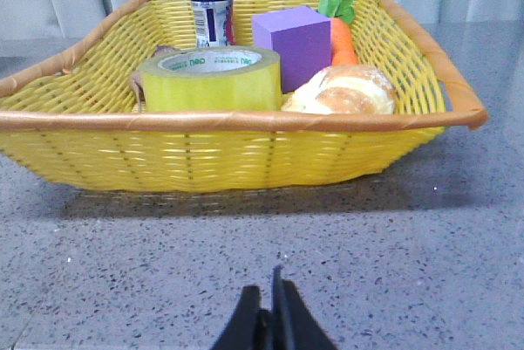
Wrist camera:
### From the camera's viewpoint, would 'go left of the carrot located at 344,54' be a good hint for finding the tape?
Yes

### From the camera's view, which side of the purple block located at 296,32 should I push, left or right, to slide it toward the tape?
Right

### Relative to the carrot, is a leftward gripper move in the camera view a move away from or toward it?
Away from

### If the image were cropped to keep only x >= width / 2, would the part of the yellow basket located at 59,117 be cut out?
Yes

